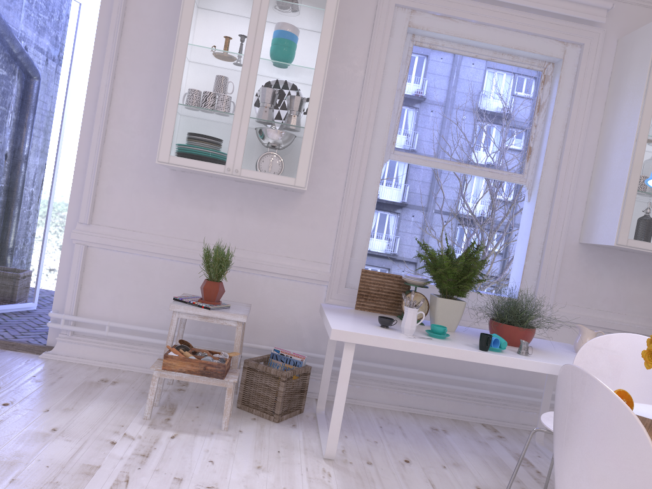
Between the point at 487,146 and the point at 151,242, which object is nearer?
the point at 151,242

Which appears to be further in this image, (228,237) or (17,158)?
(17,158)

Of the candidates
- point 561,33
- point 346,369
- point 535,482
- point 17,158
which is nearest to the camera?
point 346,369

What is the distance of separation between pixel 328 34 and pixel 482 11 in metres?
1.10

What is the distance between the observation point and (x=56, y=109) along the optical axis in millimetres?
4248

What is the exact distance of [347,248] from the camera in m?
3.52

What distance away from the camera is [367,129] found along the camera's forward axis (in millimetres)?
3489

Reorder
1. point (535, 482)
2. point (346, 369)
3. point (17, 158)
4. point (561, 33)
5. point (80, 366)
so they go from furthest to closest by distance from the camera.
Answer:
point (17, 158), point (561, 33), point (80, 366), point (535, 482), point (346, 369)

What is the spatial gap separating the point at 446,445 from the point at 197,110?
7.40ft

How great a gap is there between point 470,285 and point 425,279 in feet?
0.87

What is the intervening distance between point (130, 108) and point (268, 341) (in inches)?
64.5

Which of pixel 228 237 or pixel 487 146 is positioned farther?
pixel 487 146

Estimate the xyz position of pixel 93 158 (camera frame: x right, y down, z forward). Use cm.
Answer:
(-138, -51, 336)

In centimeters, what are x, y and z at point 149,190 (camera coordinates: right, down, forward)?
(-107, -32, 341)

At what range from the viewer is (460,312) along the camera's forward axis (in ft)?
9.82

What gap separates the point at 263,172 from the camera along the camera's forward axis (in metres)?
3.07

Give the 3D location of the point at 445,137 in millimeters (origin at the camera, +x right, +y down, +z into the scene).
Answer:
(779, -700, 3682)

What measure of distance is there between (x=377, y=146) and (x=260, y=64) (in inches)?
36.0

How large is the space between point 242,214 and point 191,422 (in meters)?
1.27

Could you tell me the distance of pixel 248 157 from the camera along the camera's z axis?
305 cm

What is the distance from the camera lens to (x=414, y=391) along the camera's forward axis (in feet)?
11.8

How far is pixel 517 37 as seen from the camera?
3.57m

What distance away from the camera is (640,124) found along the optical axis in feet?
10.5
